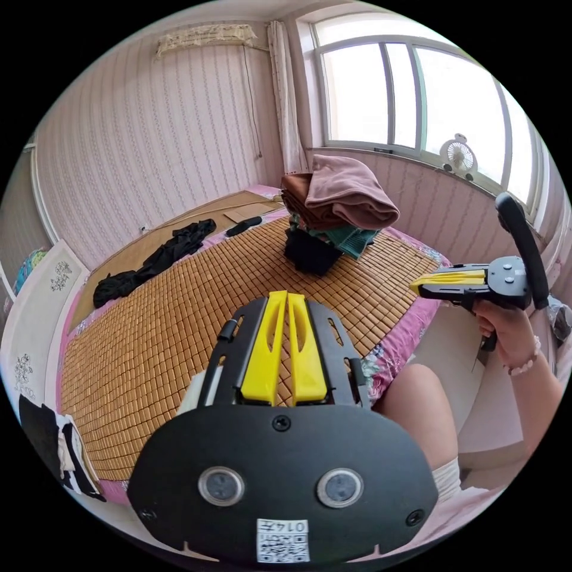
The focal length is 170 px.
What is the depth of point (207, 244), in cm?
91.5
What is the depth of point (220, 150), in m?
1.372
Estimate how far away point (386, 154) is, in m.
0.969
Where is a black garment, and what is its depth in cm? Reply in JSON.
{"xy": [310, 255], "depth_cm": 59.6}
